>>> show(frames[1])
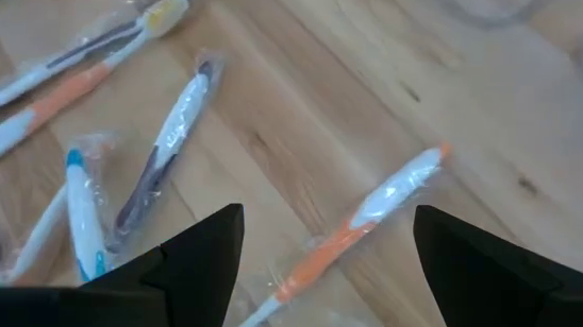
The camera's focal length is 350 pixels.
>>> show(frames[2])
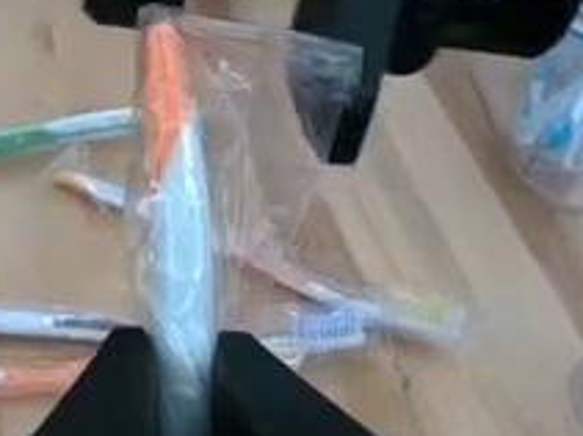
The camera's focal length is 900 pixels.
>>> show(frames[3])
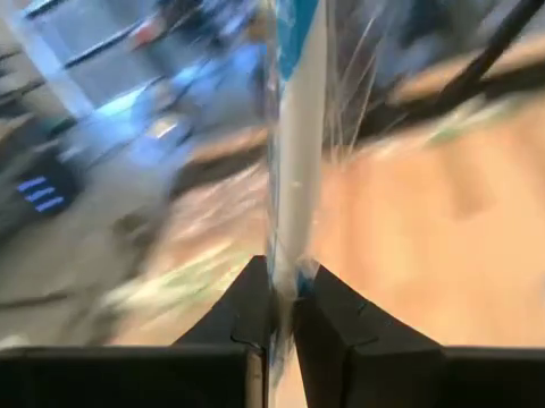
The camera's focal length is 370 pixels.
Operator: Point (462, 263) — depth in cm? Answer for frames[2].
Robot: 44.4 cm
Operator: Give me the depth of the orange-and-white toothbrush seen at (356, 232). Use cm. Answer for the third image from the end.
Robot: 17.5 cm
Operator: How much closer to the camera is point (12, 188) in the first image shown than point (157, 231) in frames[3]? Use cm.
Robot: 42.2 cm
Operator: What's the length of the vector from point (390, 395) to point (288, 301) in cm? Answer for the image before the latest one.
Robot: 5.5 cm
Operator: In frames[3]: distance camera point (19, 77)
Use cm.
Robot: 316.4 cm
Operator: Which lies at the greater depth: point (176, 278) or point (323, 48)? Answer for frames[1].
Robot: Point (323, 48)
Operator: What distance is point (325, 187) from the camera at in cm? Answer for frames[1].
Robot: 18.6 cm
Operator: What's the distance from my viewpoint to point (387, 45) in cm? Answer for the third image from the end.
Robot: 20.5 cm
